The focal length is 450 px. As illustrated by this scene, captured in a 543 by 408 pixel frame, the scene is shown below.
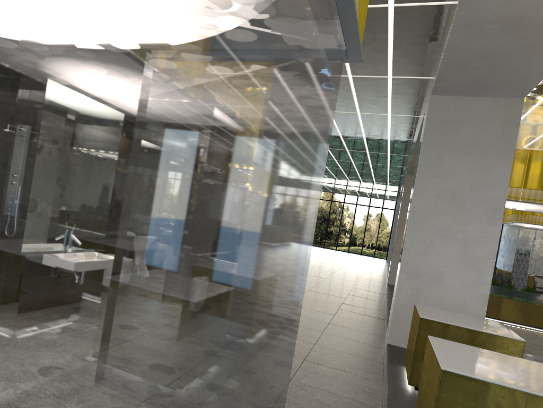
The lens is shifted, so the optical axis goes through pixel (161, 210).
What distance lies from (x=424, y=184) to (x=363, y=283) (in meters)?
11.9

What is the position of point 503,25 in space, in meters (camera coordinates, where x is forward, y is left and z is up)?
(6.20, -4.69, 2.53)

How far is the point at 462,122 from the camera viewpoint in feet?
30.5

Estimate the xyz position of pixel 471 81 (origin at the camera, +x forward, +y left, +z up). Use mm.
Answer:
(8411, -5763, 2410)

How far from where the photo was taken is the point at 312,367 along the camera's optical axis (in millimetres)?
7219

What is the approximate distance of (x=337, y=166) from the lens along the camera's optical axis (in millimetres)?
26708

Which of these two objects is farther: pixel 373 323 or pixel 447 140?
pixel 373 323

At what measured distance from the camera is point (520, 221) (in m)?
23.8

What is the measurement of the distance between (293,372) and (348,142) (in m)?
14.5

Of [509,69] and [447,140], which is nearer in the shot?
[509,69]

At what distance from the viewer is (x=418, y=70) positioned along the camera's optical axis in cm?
975

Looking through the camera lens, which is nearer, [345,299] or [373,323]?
[373,323]

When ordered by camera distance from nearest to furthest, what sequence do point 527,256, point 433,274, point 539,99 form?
point 433,274, point 539,99, point 527,256

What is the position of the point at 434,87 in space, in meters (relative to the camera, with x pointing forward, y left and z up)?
(9.07, -5.48, 2.47)

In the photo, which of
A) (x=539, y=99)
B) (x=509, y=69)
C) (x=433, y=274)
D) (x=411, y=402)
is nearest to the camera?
(x=411, y=402)

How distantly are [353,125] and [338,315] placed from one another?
23.5 feet

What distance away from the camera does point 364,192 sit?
4082 cm

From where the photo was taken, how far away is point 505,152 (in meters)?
8.96

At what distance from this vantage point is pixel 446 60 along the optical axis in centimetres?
766

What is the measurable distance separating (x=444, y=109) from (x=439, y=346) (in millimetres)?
6410

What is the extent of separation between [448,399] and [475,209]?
649 cm

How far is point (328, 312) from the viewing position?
12103 mm

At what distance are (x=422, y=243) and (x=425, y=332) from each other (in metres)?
3.35
